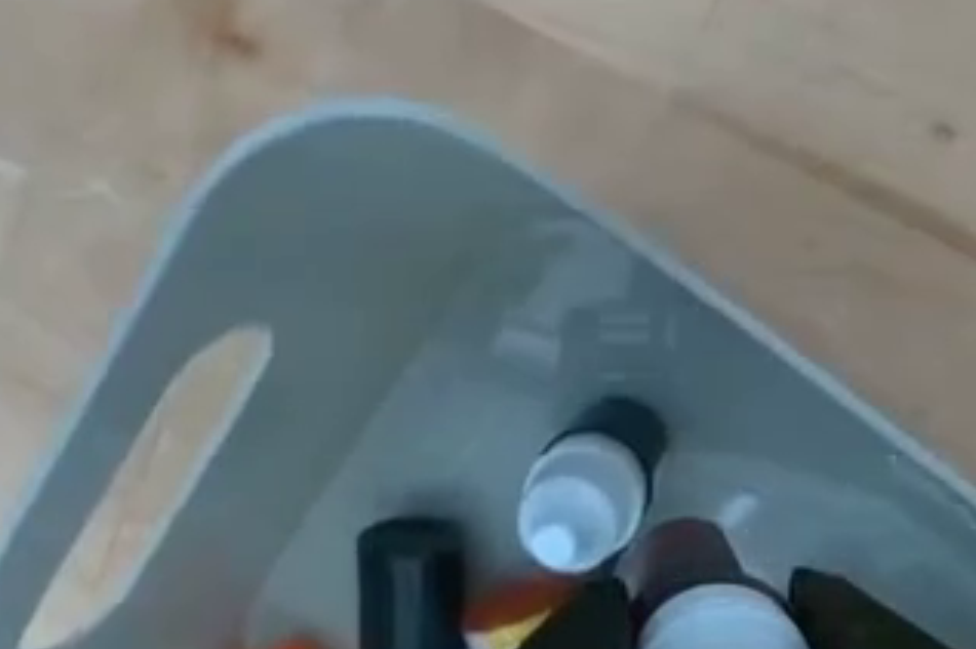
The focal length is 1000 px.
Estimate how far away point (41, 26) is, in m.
0.188
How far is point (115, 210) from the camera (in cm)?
19.2
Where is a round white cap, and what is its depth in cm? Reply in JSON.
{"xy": [583, 499], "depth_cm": 13.5}
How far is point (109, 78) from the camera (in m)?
0.187
